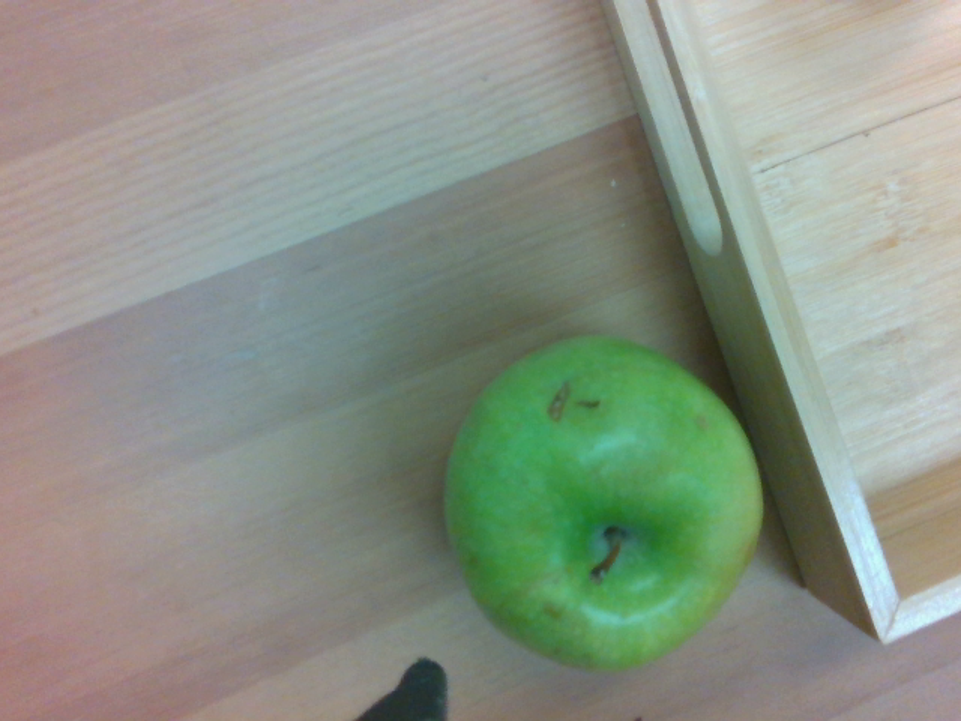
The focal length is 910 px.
Question: Quick one: the yellow-green apple or the light wooden tray, which is farther out from the camera? Reply in plain English.
Answer: The light wooden tray is more distant.

Question: Measure how far the yellow-green apple located at (604, 500) and the light wooden tray located at (796, 226) are from each other. Reply in plain English.
Answer: Estimated: 11.0 centimeters.

Question: Hey, how wide's the yellow-green apple? Reply in plain English.
Answer: I'd say 6.5 centimeters.

